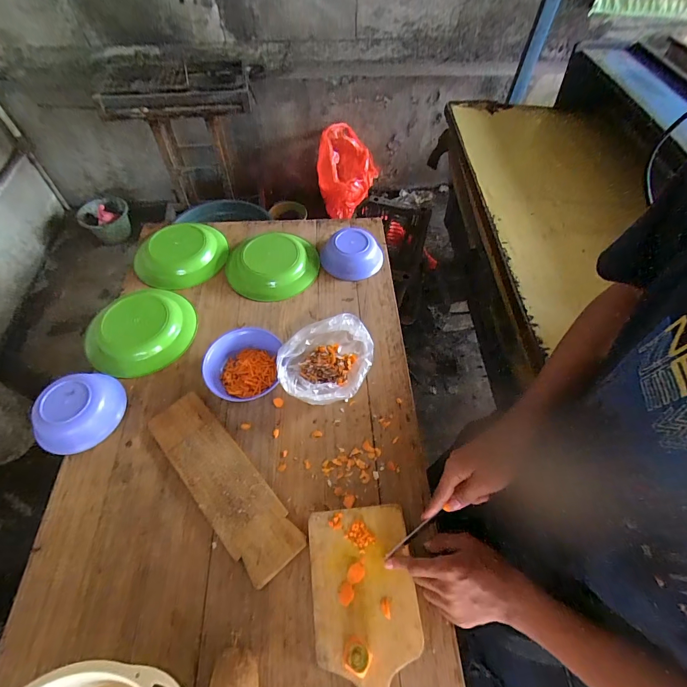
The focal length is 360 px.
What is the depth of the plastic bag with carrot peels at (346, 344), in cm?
65.8
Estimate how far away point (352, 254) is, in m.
0.81
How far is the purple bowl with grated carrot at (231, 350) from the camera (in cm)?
66.9
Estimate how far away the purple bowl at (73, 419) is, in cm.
61.8
